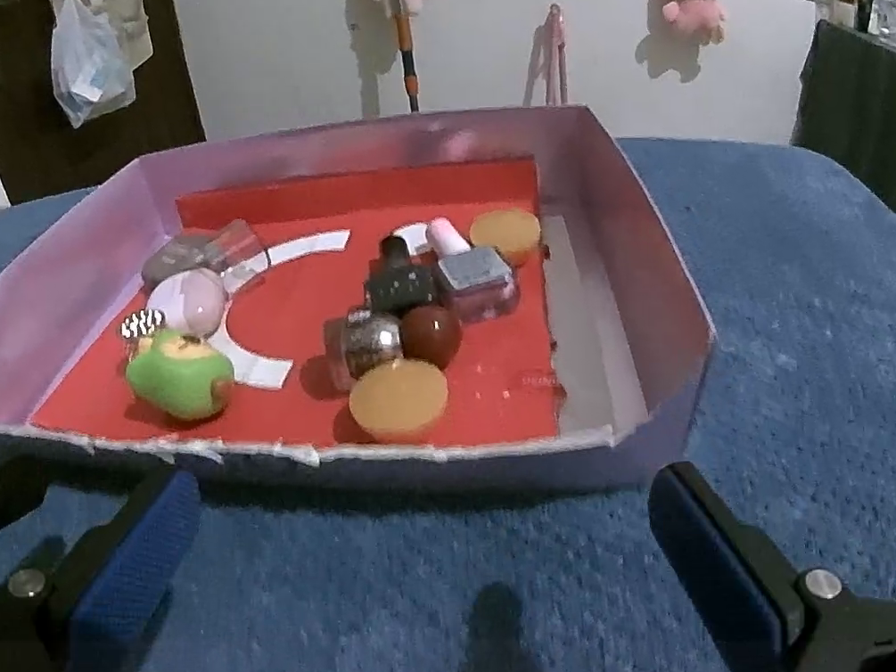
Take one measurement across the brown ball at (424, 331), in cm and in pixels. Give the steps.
Actual size: about 2.6 cm
Opposite edges: (399, 322), (460, 344)
Apparent size = sqrt((460 - 399)^2 + (344 - 322)^2) = 65 px
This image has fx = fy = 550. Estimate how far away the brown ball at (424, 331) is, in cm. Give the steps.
Distance = focal length * actual size / apparent size = 550 * 2.6 / 65 = 22.0 cm
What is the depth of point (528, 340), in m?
0.241
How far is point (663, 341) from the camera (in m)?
0.179
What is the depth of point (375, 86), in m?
1.428
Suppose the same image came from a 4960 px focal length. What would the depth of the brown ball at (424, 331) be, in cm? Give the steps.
Distance = focal length * actual size / apparent size = 4960 * 2.6 / 65 = 198.4 cm
